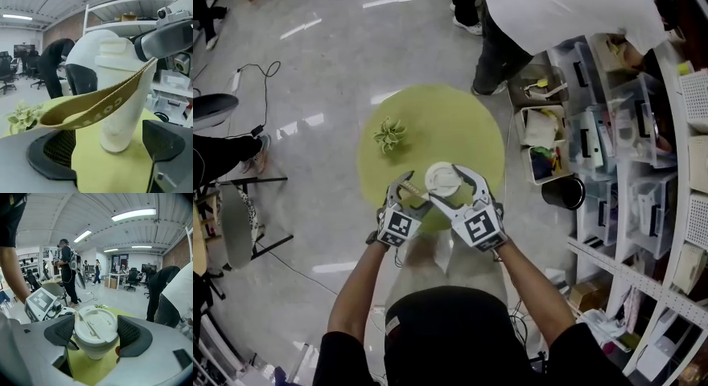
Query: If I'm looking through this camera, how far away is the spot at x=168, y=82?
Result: Around 81.7 centimeters
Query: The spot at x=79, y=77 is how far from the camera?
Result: Around 62.2 centimeters
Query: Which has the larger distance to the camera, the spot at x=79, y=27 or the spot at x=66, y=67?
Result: The spot at x=79, y=27
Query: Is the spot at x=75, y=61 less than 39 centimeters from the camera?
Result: No
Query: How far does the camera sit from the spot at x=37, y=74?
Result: Around 201.9 centimeters
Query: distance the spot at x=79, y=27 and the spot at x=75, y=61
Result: Around 248.0 centimeters
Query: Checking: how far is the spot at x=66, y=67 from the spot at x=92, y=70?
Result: Around 23.7 centimeters
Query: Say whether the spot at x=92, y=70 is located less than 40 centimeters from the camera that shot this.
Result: No
